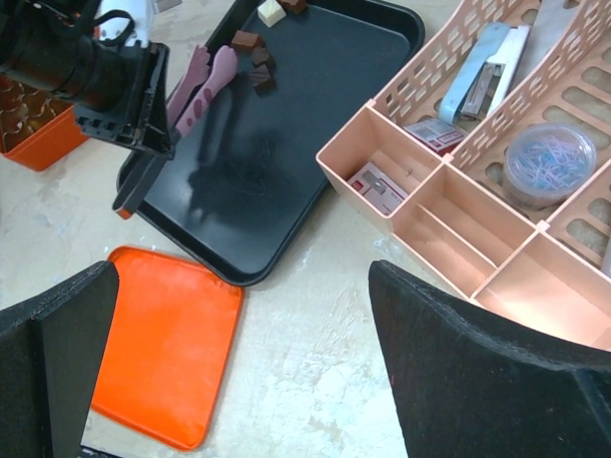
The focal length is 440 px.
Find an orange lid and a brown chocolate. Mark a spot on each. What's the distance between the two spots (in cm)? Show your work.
Orange lid: at (177, 308), depth: about 48.4 cm
Brown chocolate: at (292, 1), depth: about 51.3 cm
Offset in the image plane: about 38.0 cm
Depth offset = 51.3 - 48.4 = 2.9 cm
Total distance = sqrt(offset in the image plane^2 + depth offset^2) = sqrt(38.0^2 + 2.9^2) = 38.1 cm
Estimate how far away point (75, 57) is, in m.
0.34
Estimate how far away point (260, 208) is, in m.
0.48
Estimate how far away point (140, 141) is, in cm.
40.0
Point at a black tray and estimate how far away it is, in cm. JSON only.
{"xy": [233, 194], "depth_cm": 49.8}
